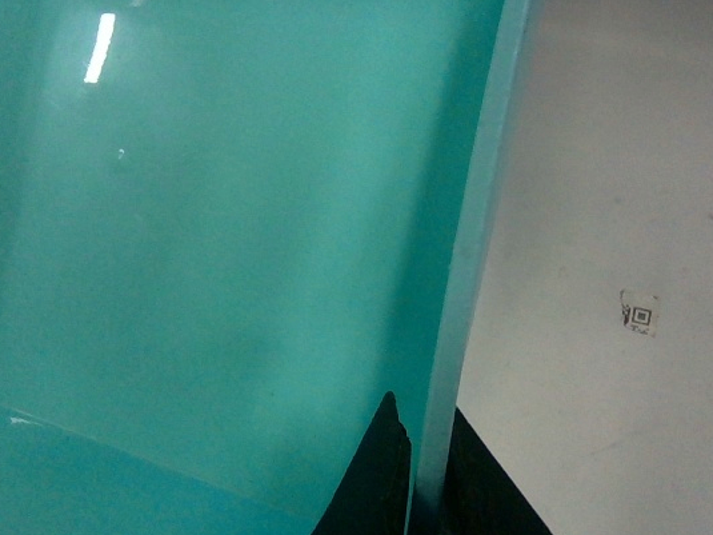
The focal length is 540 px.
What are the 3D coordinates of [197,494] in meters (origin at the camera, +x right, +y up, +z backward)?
(-0.058, -0.083, -0.193)

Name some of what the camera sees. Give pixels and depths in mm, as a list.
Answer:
- small square marker (640, 312): 255 mm

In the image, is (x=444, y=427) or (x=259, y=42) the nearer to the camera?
(x=444, y=427)

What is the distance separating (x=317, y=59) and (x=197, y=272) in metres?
0.091

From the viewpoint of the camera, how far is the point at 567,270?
268 mm

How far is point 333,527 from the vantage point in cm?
6.7

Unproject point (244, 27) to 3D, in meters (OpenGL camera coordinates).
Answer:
(-0.043, 0.092, -0.209)

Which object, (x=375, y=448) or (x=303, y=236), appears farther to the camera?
(x=303, y=236)

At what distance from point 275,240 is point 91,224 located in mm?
80

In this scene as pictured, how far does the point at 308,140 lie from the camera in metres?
0.199

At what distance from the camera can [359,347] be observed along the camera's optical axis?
7.28 inches

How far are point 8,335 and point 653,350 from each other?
28.3 centimetres

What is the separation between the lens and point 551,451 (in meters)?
0.238

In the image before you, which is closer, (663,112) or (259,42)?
(259,42)

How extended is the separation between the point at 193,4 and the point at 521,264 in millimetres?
189

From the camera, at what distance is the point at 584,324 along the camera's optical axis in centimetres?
25.7

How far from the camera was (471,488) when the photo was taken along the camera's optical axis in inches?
2.92

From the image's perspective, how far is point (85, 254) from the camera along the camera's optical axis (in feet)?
0.711
